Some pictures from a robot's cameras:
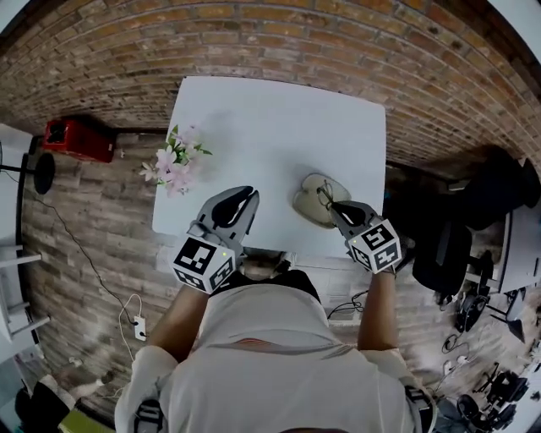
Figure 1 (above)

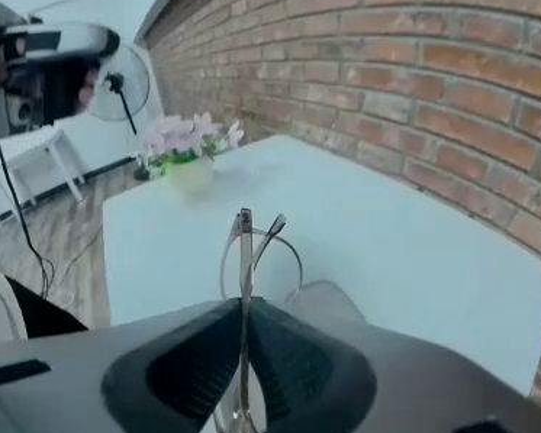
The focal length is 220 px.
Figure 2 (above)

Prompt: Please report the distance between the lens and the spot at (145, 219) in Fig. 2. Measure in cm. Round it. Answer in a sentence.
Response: The photo places the spot at (145, 219) in Fig. 2 at a depth of 43 cm.

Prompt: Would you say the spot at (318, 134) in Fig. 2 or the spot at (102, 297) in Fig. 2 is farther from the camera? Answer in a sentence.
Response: Of the spot at (318, 134) in Fig. 2 and the spot at (102, 297) in Fig. 2, the one sitting further away is the spot at (102, 297) in Fig. 2.

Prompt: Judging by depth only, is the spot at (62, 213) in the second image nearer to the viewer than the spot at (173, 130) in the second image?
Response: no

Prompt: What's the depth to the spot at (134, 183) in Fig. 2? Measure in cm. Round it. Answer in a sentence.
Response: From where the picture was taken, the spot at (134, 183) in Fig. 2 is about 191 cm away.

